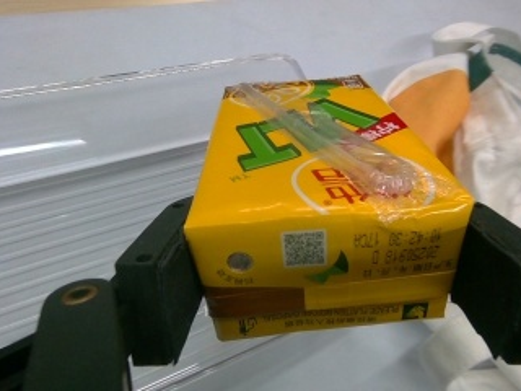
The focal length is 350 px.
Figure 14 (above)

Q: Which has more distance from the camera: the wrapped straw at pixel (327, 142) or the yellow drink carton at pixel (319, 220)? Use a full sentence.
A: Of the yellow drink carton at pixel (319, 220) and the wrapped straw at pixel (327, 142), the more distant from the viewpoint is the wrapped straw.
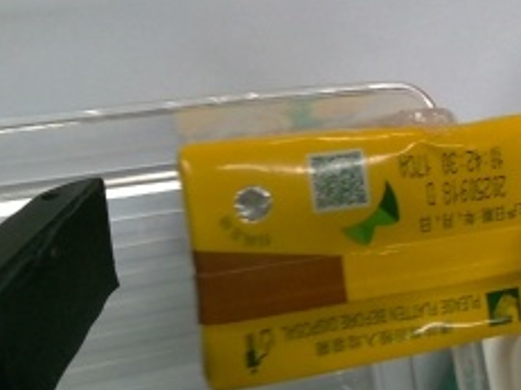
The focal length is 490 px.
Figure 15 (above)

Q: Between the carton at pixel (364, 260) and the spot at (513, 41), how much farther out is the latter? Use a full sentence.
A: Behind the carton at pixel (364, 260), at a greater camera distance, sits the spot at (513, 41), by 12 centimeters.
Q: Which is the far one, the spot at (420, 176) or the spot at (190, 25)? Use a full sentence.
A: Seen from the camera, of the spot at (420, 176) and the spot at (190, 25) the further one is the spot at (190, 25).
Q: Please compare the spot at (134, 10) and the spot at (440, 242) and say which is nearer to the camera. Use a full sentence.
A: In the depth comparison of the spot at (134, 10) and the spot at (440, 242), the closer one is the spot at (440, 242).
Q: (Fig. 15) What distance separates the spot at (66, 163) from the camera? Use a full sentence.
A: From the lens, the spot at (66, 163) is about 18 centimeters away.
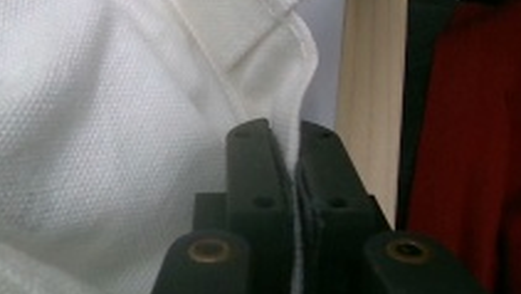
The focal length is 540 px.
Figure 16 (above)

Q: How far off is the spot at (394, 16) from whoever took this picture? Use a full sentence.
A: From the look of it, the spot at (394, 16) is 16 centimeters from the camera.
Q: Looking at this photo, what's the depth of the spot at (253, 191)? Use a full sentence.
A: The estimated depth of the spot at (253, 191) from the camera is 8 centimeters.
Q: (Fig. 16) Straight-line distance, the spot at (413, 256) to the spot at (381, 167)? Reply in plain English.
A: Straight-line distance, the spot at (413, 256) to the spot at (381, 167): 7 centimeters.
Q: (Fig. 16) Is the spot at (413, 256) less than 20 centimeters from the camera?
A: Yes.
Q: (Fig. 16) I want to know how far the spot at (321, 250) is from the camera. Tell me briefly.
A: The camera depth at the spot at (321, 250) is 8 centimeters.
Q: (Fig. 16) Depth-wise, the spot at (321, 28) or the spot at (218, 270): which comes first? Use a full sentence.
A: Of the spot at (321, 28) and the spot at (218, 270), nearest the camera position is the spot at (218, 270).
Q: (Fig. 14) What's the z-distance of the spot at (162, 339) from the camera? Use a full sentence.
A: From the look of it, the spot at (162, 339) is 7 centimeters from the camera.
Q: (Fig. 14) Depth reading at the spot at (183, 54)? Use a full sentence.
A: Seen from the camera, the spot at (183, 54) lies at a depth of 31 centimeters.
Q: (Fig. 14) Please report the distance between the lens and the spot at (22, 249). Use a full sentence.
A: The spot at (22, 249) appears at a camera distance of 23 centimeters.
